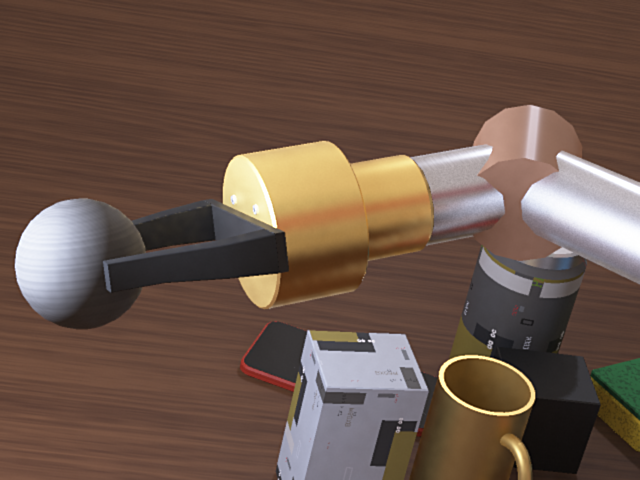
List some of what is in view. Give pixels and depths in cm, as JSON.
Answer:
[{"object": "box", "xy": [353, 408], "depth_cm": 108.0}]

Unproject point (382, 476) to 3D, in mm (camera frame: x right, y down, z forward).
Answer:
(43, 162, 1118)

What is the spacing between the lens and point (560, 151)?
0.900m

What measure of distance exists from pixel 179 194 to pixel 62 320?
2.248 ft

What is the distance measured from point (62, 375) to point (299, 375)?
0.206 meters

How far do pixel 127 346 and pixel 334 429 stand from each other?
25.4 centimetres

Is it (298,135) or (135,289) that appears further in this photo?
(298,135)

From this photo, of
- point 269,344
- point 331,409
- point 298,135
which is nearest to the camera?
point 331,409

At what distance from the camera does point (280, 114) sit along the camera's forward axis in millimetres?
1674

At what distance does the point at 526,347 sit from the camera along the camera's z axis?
4.155ft

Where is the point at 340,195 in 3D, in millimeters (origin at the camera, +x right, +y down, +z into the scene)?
(11, -23, 841)

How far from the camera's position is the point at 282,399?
1.259 m

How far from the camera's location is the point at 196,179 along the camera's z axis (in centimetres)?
152.5

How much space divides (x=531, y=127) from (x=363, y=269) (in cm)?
13.6

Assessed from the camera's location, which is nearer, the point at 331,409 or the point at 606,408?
the point at 331,409

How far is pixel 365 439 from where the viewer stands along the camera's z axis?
109.7 centimetres

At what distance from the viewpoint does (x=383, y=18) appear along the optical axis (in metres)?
1.942

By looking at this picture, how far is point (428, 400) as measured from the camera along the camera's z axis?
1.280 m
